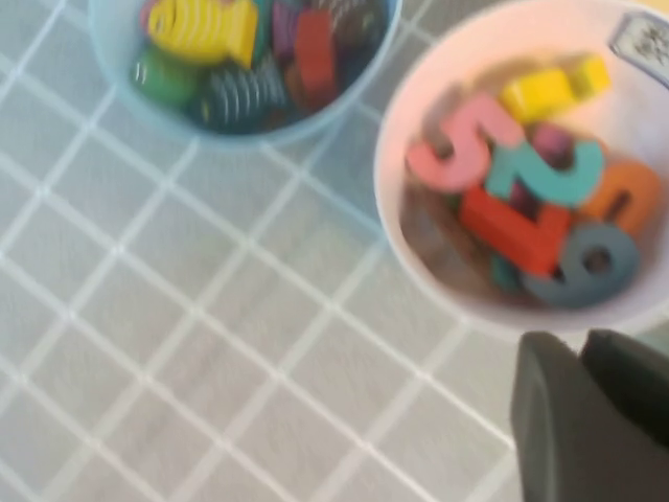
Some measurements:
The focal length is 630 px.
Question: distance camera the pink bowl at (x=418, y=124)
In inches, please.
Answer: About 9.4 in.

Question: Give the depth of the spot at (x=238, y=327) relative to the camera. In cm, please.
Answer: It's about 28.0 cm away.

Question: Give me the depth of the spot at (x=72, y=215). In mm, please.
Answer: That's 298 mm.

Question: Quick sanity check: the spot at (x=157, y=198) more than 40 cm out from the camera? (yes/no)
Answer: no

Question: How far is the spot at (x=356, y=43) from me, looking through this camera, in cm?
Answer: Somewhere near 25.0 cm.

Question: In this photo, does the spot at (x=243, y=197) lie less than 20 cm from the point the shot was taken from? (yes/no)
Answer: no

